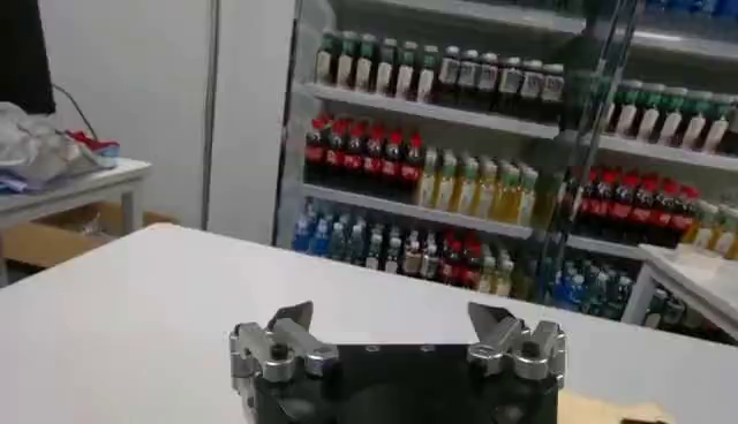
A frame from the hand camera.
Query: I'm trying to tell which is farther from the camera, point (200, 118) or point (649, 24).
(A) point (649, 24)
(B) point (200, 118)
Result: (B)
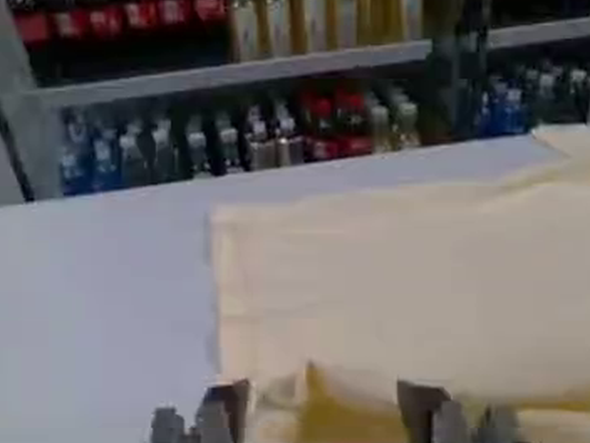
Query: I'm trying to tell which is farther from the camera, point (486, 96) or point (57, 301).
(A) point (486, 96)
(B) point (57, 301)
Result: (A)
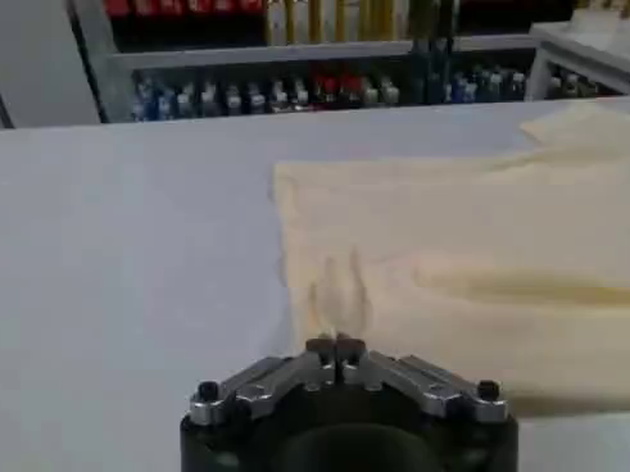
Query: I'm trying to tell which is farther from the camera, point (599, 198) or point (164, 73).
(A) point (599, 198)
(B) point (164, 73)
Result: (B)
